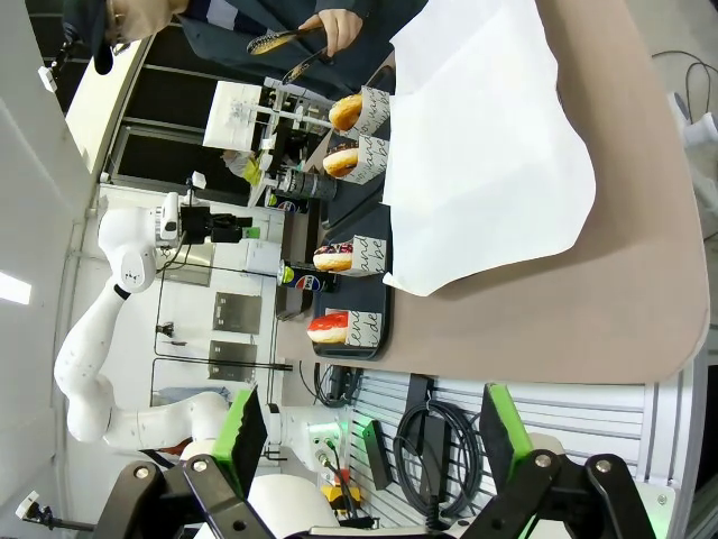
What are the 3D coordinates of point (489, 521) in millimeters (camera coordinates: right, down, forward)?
(27, 50, 70)

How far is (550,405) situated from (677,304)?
0.832 ft

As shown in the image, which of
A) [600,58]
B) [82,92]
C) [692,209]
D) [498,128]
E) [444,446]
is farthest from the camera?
[82,92]

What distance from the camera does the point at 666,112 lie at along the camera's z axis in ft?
0.734

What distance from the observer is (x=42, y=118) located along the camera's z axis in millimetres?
1952

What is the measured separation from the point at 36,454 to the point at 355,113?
331.3 centimetres

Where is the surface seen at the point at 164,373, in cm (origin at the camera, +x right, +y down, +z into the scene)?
(-168.2, 82.4, 315.8)

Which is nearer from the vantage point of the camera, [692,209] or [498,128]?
[692,209]

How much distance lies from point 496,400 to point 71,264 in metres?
3.752

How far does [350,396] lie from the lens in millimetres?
1016

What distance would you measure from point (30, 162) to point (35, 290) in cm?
93.0

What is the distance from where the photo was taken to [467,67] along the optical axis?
1.389 ft

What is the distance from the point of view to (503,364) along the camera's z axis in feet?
1.219

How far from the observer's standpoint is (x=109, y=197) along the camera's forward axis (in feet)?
10.666

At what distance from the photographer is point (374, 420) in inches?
35.40

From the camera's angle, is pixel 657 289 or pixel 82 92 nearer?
pixel 657 289

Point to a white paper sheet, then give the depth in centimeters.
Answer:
(494,168), 36.0 centimeters

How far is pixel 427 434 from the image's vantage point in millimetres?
679
